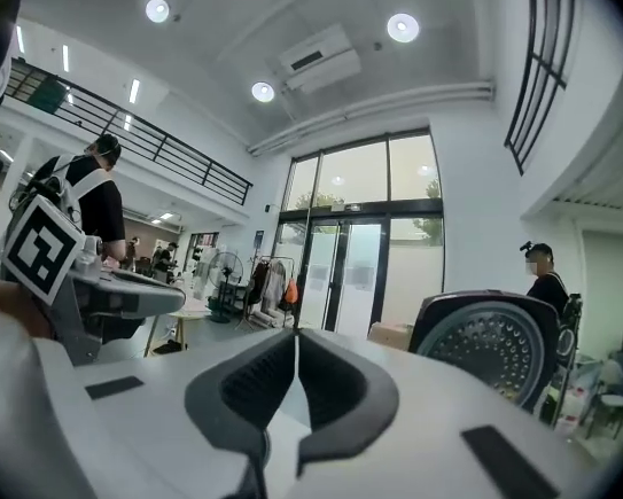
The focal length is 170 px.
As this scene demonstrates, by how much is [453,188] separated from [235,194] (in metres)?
4.940

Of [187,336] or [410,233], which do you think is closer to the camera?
[187,336]

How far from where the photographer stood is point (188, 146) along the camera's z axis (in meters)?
3.134

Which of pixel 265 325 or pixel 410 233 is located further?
pixel 265 325

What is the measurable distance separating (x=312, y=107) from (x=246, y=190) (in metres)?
3.004

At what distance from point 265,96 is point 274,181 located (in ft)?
6.879

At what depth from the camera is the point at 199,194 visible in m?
3.423

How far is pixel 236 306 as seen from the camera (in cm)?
379.1

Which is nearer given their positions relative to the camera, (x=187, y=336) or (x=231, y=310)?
(x=187, y=336)

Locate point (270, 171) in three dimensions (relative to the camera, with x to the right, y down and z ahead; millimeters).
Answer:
(-1160, -2225, 4567)

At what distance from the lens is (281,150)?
4442 millimetres

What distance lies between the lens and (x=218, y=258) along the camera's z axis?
13.906 feet

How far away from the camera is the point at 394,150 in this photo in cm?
310.2

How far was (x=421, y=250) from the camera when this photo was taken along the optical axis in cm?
253.8

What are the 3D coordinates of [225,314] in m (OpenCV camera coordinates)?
(-1.939, 1.503, 3.538)

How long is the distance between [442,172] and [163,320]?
527.5 centimetres

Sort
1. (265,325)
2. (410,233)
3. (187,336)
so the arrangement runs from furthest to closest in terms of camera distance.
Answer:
(265,325), (410,233), (187,336)

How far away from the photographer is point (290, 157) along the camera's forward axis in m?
4.576

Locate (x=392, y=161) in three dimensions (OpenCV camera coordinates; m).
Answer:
(1.644, -1.749, 3.073)

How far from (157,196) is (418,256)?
18.602 ft

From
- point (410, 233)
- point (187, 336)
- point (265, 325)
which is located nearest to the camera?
point (187, 336)

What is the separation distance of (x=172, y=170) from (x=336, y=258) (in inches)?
157.91

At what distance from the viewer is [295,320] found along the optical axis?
3.432 metres
